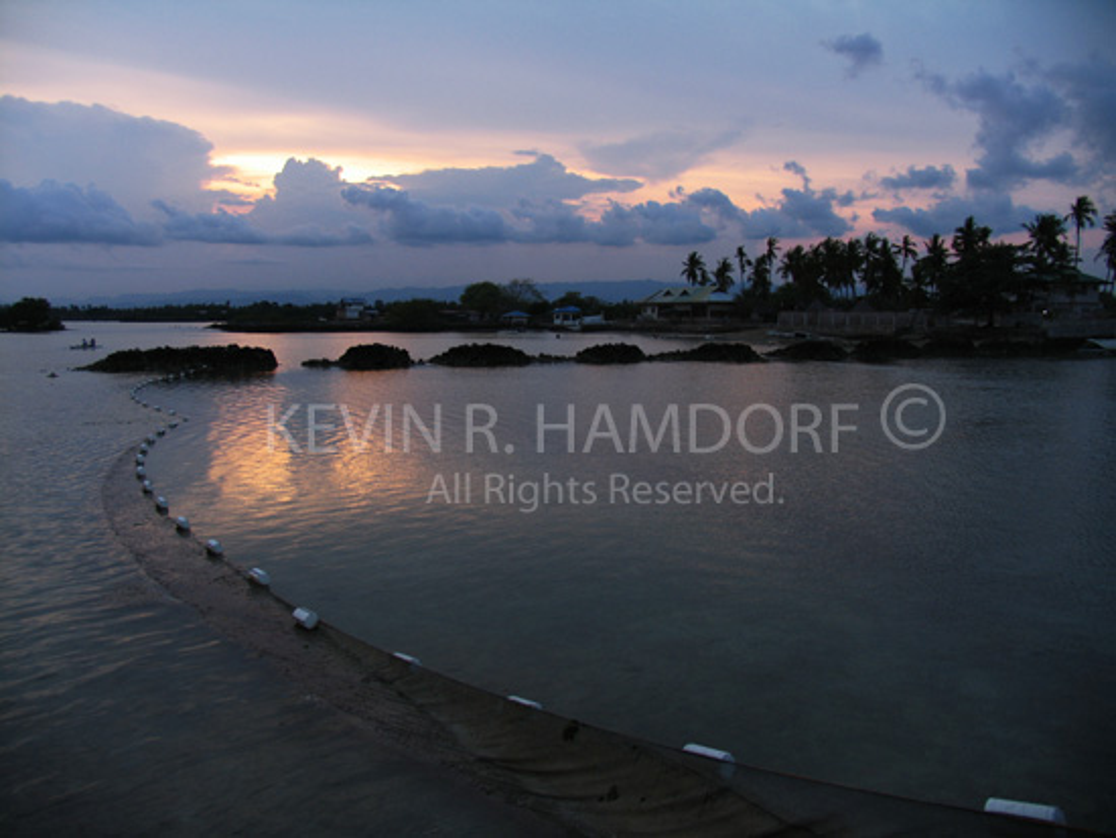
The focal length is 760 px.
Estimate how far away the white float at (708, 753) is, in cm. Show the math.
Edge pixels: (682, 746), (735, 759)
True size ≈ 33.2 cm
Apparent size = √((735 - 682)² + (759 - 746)²) = 55 px
Distance from the camera = focal length · true size / apparent size = 760 · 33.2 / 55 = 458.8 cm
